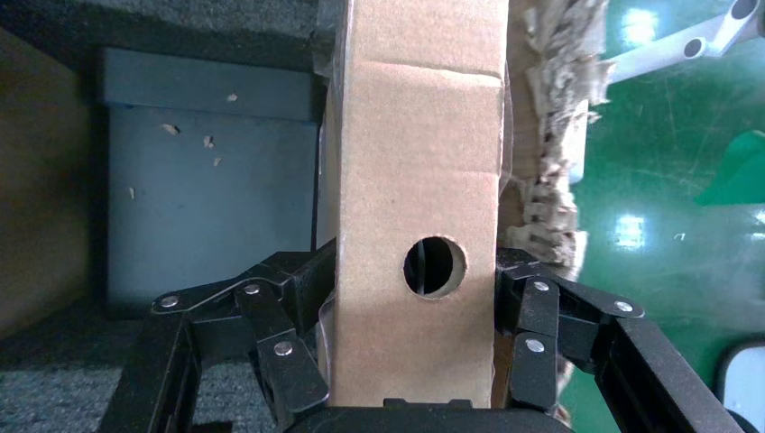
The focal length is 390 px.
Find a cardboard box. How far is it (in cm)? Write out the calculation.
Pixel: (418, 108)
Edge pixels: (339, 199), (496, 205)
Apparent size = sqrt((496 - 339)^2 + (205 - 199)^2) = 157 px
Actual size ≈ 4.9 cm
Distance from the camera = focal length * actual size / apparent size = 390 * 4.9 / 157 = 12.2 cm
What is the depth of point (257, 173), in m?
0.336
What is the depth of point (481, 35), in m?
0.122
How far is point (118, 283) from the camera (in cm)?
32.5
